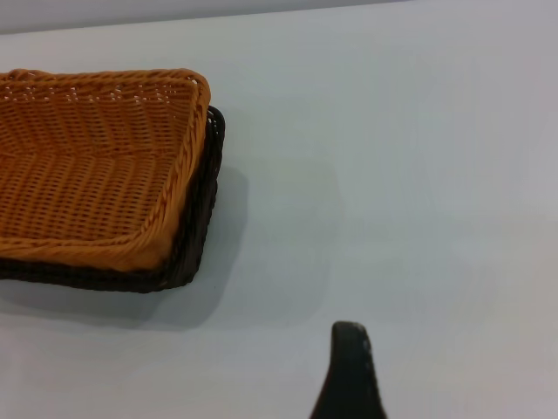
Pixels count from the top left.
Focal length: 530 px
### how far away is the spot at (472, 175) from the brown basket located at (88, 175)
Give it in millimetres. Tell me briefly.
Around 403 mm.

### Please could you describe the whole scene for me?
A pale, mostly bare tabletop fills the view, with a brown woven basket stacked in a black one at the left edge. The brown basket looks empty in the part that can be seen. A dark, blurry shape, likely part of the gripper, pokes in from the bottom edge.

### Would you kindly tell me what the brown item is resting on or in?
The brown woven basket is nested in a black one.

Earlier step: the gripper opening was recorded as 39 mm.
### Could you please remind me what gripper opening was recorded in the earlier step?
The recorded gripper opening was 39 mm.

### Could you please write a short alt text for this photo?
Brown and black woven baskets sit stacked at the left of a plain white surface.

